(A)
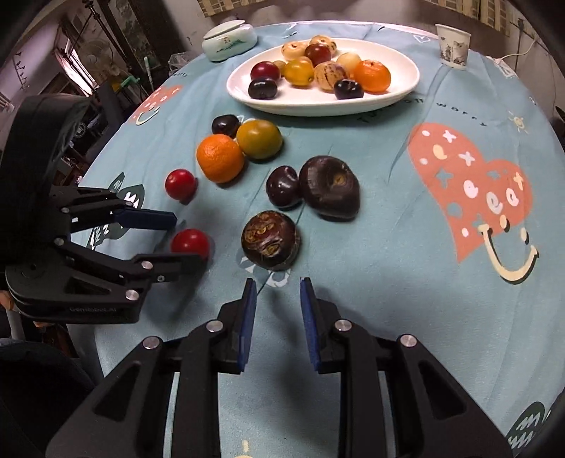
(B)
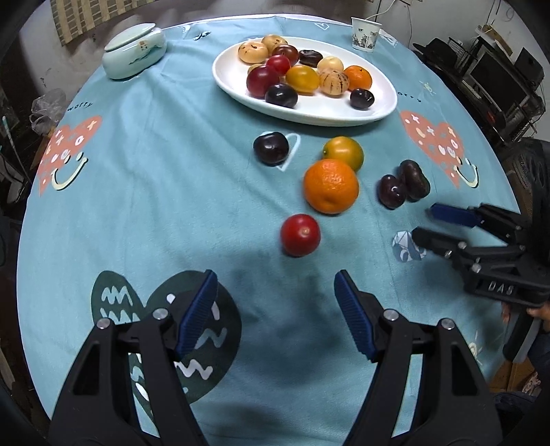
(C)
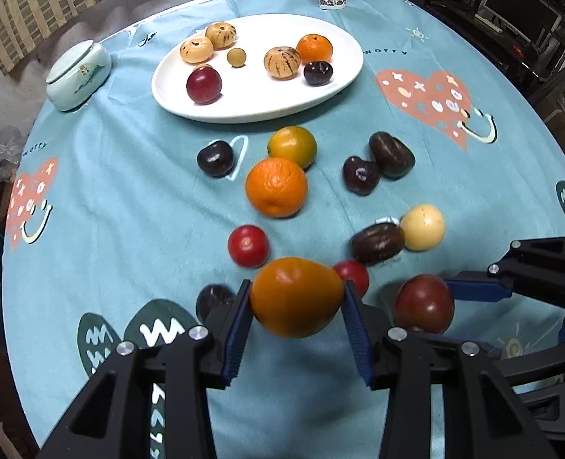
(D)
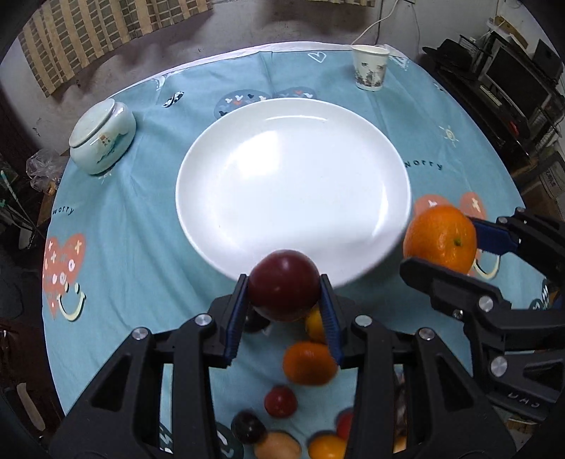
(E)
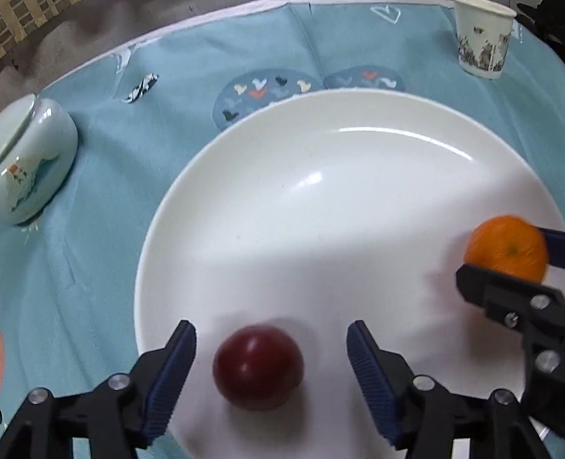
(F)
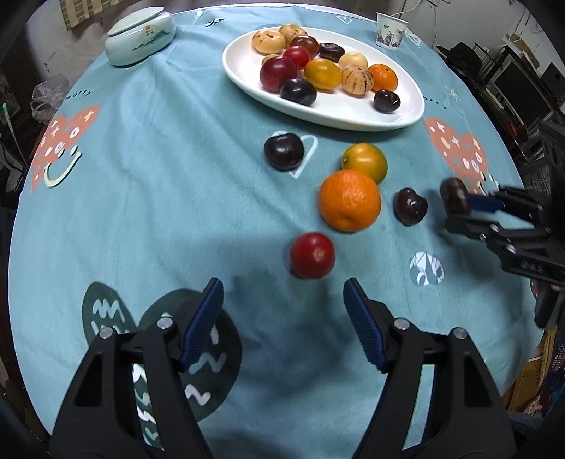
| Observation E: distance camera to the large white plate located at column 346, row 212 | 17.1 centimetres |
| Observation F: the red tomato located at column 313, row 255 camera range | 12.8 centimetres |
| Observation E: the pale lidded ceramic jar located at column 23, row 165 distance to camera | 17.5 centimetres |
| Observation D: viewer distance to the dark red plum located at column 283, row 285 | 9.7 centimetres |
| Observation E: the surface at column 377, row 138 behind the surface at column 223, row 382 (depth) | 7.9 centimetres |
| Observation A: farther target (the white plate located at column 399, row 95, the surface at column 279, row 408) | the white plate located at column 399, row 95 |
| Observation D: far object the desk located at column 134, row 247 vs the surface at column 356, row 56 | the surface at column 356, row 56 |
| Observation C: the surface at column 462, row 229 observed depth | 18.8 centimetres |
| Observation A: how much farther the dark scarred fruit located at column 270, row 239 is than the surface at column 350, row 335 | 6.9 centimetres |
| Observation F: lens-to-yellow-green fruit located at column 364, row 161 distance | 15.2 centimetres |
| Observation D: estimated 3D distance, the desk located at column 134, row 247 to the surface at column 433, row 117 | 51.2 centimetres |
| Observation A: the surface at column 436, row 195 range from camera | 13.9 centimetres |
